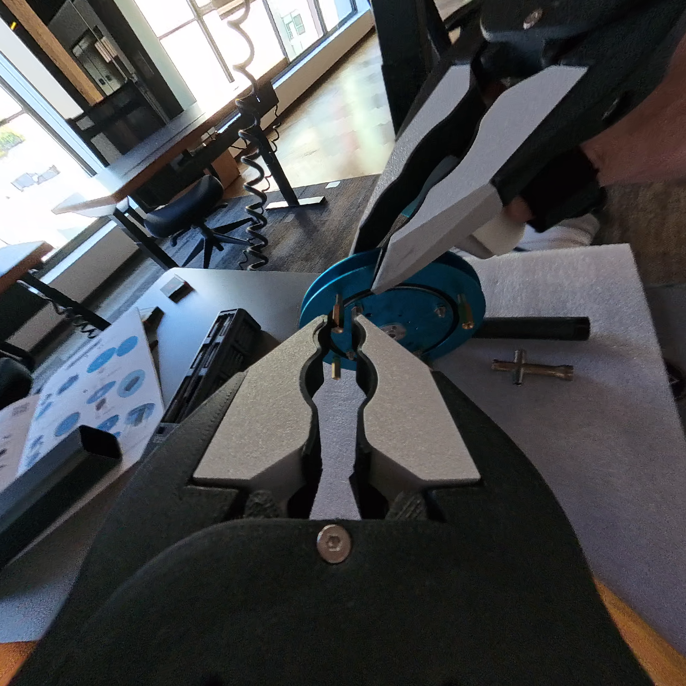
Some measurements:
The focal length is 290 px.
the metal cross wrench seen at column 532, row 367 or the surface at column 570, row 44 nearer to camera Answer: the surface at column 570, row 44
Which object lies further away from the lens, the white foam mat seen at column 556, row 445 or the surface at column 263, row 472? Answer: the white foam mat seen at column 556, row 445
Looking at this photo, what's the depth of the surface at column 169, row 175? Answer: 1.180 m
